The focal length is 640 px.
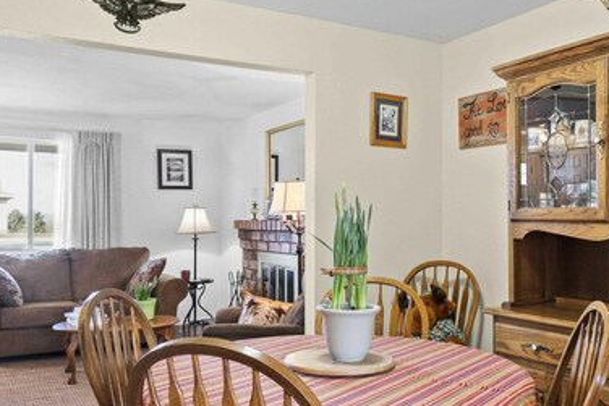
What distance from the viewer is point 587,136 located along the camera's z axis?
2502 millimetres

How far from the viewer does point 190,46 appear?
3.21 meters

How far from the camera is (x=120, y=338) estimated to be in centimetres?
237

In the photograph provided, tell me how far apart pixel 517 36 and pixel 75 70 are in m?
3.26

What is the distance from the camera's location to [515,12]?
331cm

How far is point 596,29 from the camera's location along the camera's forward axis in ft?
9.52

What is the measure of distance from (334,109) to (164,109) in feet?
11.5

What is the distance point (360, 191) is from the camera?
11.9ft

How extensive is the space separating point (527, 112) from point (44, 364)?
4.55 m

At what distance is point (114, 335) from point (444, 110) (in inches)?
99.3

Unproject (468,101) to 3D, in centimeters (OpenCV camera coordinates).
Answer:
(95, -59, 367)

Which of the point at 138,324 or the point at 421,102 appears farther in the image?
the point at 421,102

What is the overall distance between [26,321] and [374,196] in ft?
11.6

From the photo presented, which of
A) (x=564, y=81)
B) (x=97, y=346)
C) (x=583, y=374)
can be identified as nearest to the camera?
(x=583, y=374)

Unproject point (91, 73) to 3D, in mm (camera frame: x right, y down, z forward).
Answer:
(-1607, -976, 5112)

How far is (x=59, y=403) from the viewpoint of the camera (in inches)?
170

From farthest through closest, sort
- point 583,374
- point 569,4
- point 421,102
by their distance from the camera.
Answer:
point 421,102 > point 569,4 > point 583,374

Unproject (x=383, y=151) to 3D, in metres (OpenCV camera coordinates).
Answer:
(0.46, -0.30, 3.72)

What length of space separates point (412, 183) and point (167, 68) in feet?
7.10

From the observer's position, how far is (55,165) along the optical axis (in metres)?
7.15

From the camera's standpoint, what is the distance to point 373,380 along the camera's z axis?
1701 mm

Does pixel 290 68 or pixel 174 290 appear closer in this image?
pixel 290 68
